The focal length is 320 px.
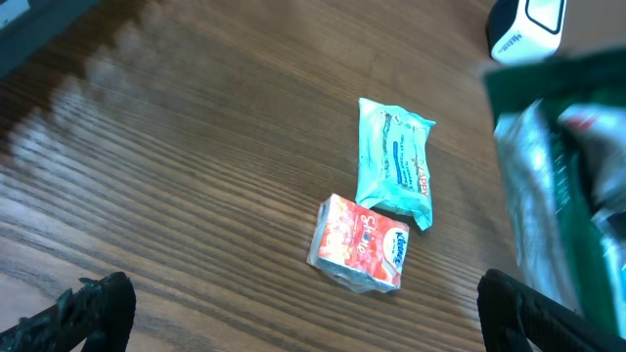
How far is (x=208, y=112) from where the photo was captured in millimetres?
269

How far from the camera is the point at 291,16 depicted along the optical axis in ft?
1.184

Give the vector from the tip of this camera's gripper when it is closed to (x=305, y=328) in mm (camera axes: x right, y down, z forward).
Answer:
(-5, 75, 133)

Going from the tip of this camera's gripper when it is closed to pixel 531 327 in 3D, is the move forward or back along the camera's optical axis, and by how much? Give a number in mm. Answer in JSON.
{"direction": "back", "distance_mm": 28}

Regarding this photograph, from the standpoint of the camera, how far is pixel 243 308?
21.8 centimetres

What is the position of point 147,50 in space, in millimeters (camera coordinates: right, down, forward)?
(-144, -109, 271)

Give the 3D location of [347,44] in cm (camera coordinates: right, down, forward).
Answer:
(4.0, -15.8, 37.8)

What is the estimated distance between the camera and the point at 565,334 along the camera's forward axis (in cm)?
6.0

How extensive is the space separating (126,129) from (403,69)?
1.041 ft

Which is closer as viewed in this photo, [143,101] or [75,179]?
[75,179]

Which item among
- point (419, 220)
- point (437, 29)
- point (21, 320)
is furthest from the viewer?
point (437, 29)

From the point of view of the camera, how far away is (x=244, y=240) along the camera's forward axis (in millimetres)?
237

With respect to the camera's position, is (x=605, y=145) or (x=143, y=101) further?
(x=143, y=101)

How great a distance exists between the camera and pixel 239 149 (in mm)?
266

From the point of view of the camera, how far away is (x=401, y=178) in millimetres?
281

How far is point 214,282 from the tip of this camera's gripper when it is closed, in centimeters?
14.5

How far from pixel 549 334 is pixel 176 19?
1.129 feet

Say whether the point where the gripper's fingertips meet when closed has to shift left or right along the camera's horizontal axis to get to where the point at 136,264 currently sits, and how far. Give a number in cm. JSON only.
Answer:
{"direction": "left", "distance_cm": 11.4}

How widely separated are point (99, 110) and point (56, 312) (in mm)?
212

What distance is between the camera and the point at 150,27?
11.07 inches

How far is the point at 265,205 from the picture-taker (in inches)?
10.02

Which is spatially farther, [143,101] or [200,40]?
[200,40]

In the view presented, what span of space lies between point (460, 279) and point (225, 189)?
23.1 centimetres

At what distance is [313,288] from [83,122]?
20.8 centimetres

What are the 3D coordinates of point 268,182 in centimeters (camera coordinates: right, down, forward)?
(-3.8, 0.4, 26.4)

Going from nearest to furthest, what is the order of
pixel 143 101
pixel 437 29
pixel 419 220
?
pixel 143 101 → pixel 419 220 → pixel 437 29

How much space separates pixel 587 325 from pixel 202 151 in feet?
0.798
